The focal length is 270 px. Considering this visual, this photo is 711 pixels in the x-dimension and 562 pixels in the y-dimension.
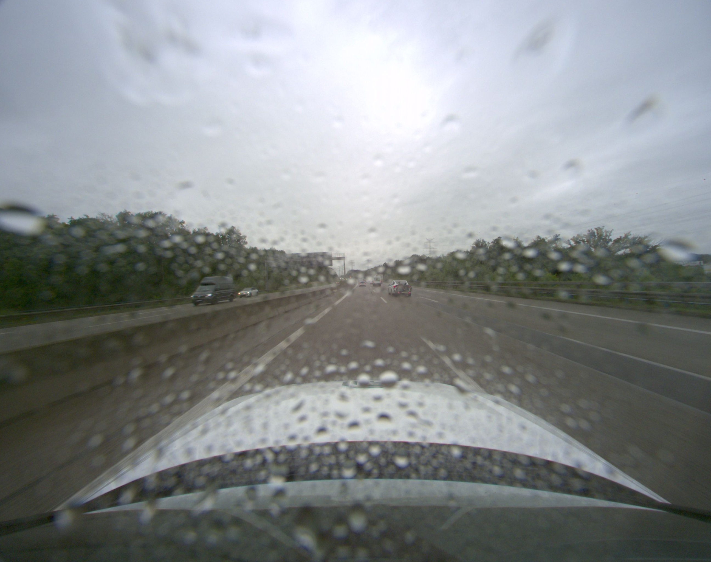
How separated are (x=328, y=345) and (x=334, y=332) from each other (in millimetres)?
1732

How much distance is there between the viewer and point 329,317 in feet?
37.4

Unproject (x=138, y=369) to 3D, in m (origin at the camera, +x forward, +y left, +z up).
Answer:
(4.82, 4.01, -1.61)

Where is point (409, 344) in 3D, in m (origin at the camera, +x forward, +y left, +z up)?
(6.28, -1.16, -1.51)

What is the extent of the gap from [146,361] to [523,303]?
17252mm

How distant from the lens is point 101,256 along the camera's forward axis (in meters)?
71.5

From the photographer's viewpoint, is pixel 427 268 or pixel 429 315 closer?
pixel 429 315

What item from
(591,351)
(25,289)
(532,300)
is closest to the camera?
(591,351)

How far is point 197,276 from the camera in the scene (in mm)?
73746

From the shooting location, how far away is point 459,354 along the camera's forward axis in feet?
17.6

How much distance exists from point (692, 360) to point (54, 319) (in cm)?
3156

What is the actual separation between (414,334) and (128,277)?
88876mm

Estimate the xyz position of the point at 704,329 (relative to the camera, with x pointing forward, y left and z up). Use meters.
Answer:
(7.23, -9.35, -1.35)

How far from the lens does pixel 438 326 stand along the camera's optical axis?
8732mm

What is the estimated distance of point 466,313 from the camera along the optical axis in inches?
473

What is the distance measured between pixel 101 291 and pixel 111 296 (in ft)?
16.8

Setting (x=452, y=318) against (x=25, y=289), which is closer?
(x=452, y=318)

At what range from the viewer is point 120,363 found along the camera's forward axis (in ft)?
15.1

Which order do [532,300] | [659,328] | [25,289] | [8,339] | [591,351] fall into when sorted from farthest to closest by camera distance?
[25,289]
[532,300]
[8,339]
[659,328]
[591,351]

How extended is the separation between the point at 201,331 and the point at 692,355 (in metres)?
10.6

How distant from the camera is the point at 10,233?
249ft

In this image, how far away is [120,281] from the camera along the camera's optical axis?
71.5 meters
